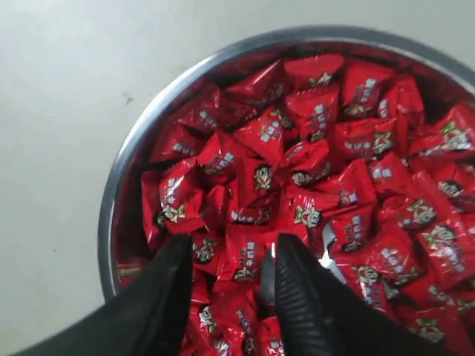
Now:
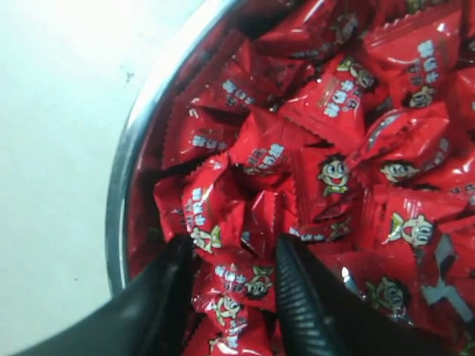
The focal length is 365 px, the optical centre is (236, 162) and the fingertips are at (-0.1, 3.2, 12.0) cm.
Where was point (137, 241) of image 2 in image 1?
[122, 213]
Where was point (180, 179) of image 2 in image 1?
[159, 172]
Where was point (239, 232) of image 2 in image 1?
[198, 212]
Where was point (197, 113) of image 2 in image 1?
[179, 129]
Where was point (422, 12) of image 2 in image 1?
[317, 89]
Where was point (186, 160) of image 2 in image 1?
[167, 159]
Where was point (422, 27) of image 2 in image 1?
[317, 97]
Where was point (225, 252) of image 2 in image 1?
[186, 223]
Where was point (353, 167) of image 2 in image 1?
[275, 173]
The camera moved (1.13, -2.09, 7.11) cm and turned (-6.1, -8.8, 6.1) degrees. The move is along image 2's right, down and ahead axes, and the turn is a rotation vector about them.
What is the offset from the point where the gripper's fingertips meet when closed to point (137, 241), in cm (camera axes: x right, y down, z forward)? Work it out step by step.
In image 1: (122, 213)
Lens distortion: small
With the camera's turn undone = (122, 213) rotated by (6.1, 8.8, -6.1) degrees = (186, 181)
Parallax in y = 181 − 241 = -60 px
Pixels from centre = 181 − 162 = 19 px
Depth = (focal length × move down − pixels from centre × move ahead) / parallax = (365 × (-2.09) − 19 × 7.11) / (-60) = (-762.85 − 135.09) / (-60) = -897.94 / (-60) = 15.0 cm
Right of the camera = (x − centre x) × depth / focal length = (137 − 236) × 15.0 / 365 = -4.1 cm
Down from the camera = (y − centre y) × depth / focal length = (241 − 162) × 15.0 / 365 = 3.2 cm
Offset = (right, down, depth) − fingertips = (-4.1, 3.2, 15.0) − (-0.1, 3.2, 12.0) = (-4.0, 0.0, 3.0) cm
Would the fingertips close on that exact spot? no
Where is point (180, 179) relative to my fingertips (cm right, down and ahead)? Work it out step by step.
In image 1: (159, 172)
Lens distortion: small
With the camera's turn undone = (159, 172) rotated by (6.1, 8.8, -6.1) degrees = (215, 138)
Parallax in y = 138 − 179 = -41 px
Pixels from centre = 138 − 162 = -24 px
Depth = (focal length × move down − pixels from centre × move ahead) / parallax = (365 × (-2.09) − (-24) × 7.11) / (-41) = (-762.85 − (-170.64)) / (-41) = -592.21 / (-41) = 14.4 cm
Right of the camera = (x − centre x) × depth / focal length = (180 − 236) × 14.4 / 365 = -2.2 cm
Down from the camera = (y − centre y) × depth / focal length = (179 − 162) × 14.4 / 365 = 0.7 cm
Offset = (right, down, depth) − fingertips = (-2.2, 0.7, 14.4) − (-0.1, 3.2, 12.0) = (-2.1, -2.5, 2.4) cm
Would the fingertips close on that exact spot? no
